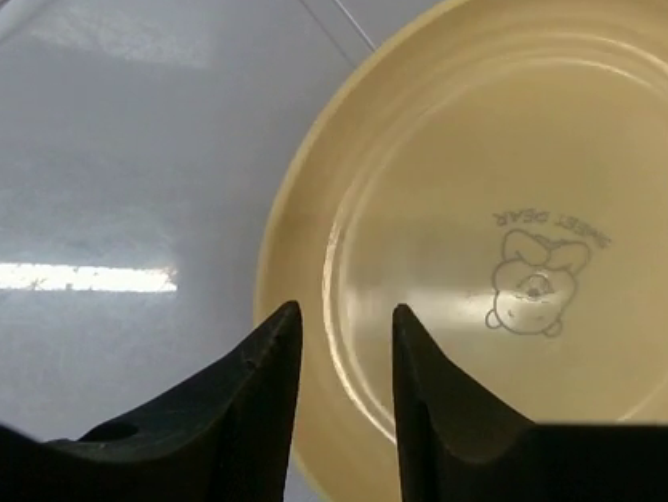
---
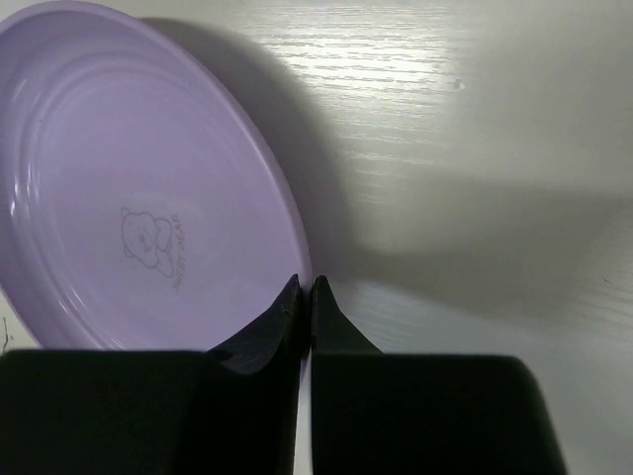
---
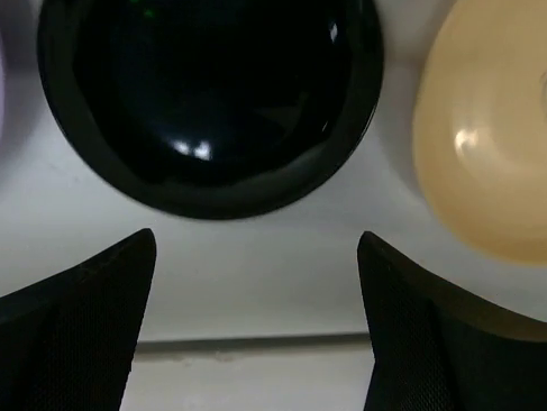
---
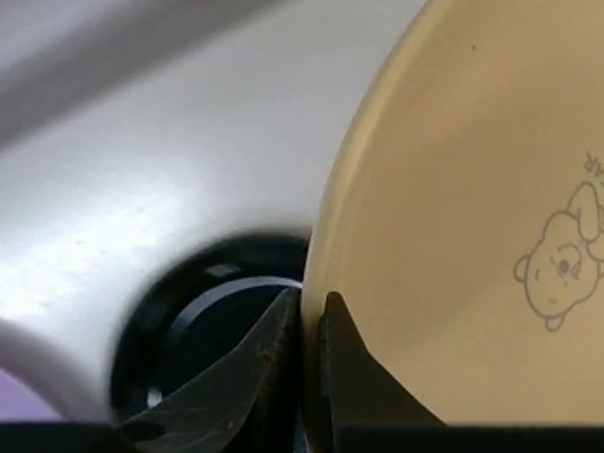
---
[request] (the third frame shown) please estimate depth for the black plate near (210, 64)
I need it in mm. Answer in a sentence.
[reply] The camera's distance to the black plate near (210, 64) comes out to 199mm.
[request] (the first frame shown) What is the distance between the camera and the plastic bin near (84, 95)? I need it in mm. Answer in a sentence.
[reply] The range from the camera to the plastic bin near (84, 95) is 207mm.
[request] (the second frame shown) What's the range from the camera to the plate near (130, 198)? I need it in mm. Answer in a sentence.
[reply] Along the camera's viewing axis, the plate near (130, 198) is 182mm out.
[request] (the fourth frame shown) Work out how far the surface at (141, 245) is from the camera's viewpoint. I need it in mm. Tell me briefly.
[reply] The camera depth at the surface at (141, 245) is 342mm.
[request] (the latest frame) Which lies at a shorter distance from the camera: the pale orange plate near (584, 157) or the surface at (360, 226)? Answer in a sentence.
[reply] Checking the pale orange plate near (584, 157) against the surface at (360, 226), the one with less depth is the surface at (360, 226).
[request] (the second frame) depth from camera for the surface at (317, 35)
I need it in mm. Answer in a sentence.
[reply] Relative to the camera, the surface at (317, 35) sits at a depth of 132mm.
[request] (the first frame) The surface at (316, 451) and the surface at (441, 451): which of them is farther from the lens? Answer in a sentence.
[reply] Between the surface at (316, 451) and the surface at (441, 451), the greater distance from the camera belongs to the surface at (316, 451).
